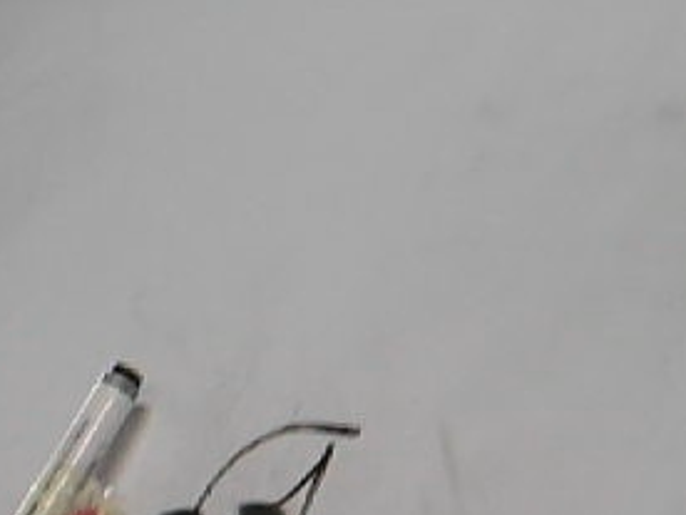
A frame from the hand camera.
Input: Is point (466, 327) more distant from the camera than 10 inches?
Output: yes
Input: Is point (570, 165) more distant from the camera than 30 inches?
Output: no
Input: Is point (123, 63) more distant from the camera than 10 inches?
Output: yes
Input: Is point (498, 359) more distant from the camera than 12 inches?
Output: yes
Input: Is point (505, 456) more distant from the camera than 7.2 inches?
Output: yes
